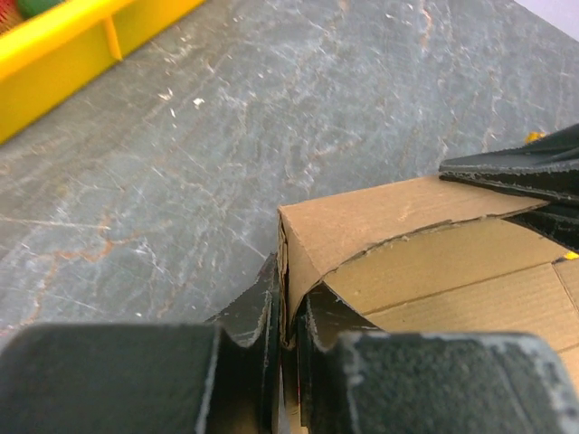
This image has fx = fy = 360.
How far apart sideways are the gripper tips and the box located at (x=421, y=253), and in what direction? right by 7.3 centimeters
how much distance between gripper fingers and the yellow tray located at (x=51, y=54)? 19.6 centimeters
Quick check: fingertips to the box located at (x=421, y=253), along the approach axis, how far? 3.1 centimeters
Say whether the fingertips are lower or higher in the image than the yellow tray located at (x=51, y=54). lower
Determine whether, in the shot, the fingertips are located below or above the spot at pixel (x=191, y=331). above
